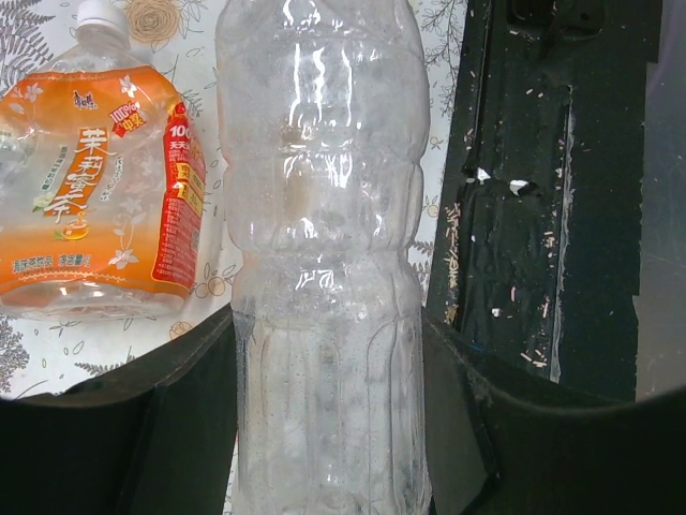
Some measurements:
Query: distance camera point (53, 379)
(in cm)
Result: 27 centimeters.
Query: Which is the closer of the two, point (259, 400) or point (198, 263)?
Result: Point (259, 400).
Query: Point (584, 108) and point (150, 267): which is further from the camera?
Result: Point (584, 108).
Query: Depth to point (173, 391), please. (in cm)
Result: 7 centimeters.
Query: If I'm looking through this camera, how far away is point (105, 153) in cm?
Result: 25 centimeters.
